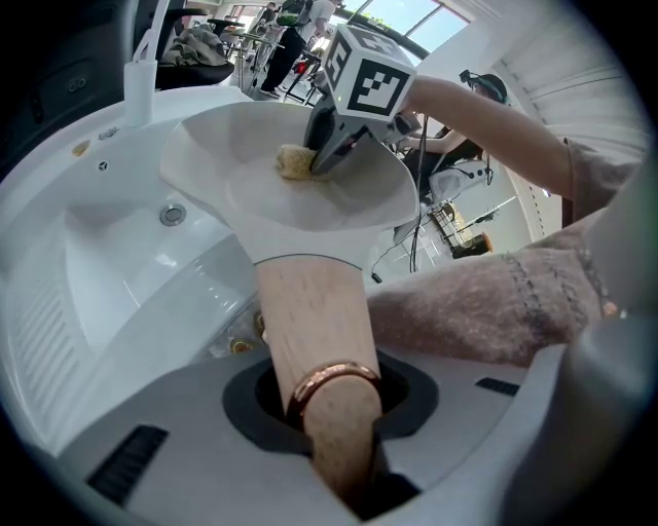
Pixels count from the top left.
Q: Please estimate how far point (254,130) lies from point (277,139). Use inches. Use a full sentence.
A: Going straight from point (254,130) to point (277,139) covers 1.8 inches.
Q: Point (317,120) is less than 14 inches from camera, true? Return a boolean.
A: True
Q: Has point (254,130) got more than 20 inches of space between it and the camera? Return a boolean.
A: False
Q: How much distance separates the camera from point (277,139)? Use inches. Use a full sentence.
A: Relative to the camera, point (277,139) sits at a depth of 9.3 inches.
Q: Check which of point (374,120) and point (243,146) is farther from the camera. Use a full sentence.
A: Given point (374,120) and point (243,146), the farther one from the lens is point (243,146).
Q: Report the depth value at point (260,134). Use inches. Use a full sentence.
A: Point (260,134) is at a depth of 8.5 inches.
